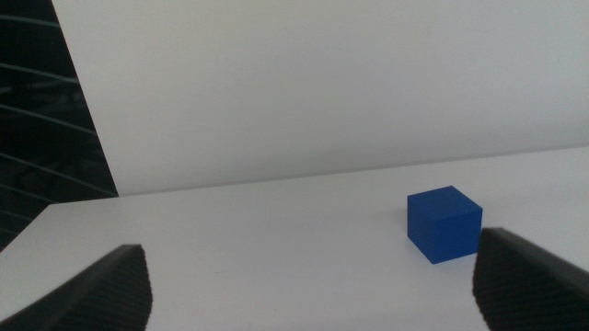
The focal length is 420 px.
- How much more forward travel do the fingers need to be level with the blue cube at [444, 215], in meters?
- Around 0.242 m forward.
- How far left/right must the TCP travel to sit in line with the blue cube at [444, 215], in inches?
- Estimate: 5.3 in to the right.
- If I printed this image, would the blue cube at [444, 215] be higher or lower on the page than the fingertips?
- In the image, the blue cube at [444, 215] appears higher than the fingertips.
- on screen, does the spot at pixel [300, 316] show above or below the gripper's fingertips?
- In the photo, the spot at pixel [300, 316] is below the gripper's fingertips.
